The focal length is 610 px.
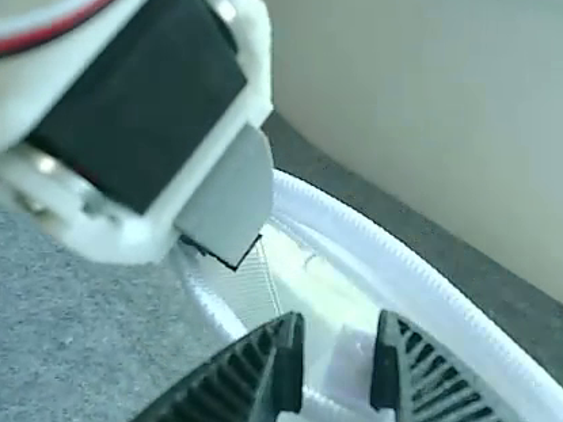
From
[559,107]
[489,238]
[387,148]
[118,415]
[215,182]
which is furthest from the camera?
[387,148]

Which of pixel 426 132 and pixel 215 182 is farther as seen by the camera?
pixel 426 132

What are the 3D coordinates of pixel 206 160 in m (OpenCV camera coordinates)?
(-0.013, -0.009, 0.110)

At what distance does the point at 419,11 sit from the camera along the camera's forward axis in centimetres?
52.1

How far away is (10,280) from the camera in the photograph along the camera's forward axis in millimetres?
427

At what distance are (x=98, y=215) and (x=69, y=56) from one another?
2.5 centimetres

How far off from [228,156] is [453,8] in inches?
17.12

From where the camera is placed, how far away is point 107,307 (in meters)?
0.413

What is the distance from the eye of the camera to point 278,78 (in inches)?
27.71

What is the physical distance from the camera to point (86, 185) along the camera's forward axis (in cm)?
9.6

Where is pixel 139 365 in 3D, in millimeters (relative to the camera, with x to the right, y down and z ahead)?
(-83, 91, 372)

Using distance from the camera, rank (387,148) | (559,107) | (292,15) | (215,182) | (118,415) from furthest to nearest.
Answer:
(292,15)
(387,148)
(559,107)
(118,415)
(215,182)

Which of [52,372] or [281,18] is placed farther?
[281,18]

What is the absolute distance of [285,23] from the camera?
672mm

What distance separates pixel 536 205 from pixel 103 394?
0.340 meters

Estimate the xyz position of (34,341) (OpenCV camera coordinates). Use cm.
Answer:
(-14.5, 7.7, 38.2)

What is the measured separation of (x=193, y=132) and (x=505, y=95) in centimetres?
42.2

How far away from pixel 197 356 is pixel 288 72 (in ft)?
1.291

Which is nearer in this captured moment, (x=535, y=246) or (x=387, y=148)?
(x=535, y=246)

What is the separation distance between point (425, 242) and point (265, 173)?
41.9 centimetres

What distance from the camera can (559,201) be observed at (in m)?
0.454

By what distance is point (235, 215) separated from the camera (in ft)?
0.429

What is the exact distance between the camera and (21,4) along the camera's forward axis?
0.084 m
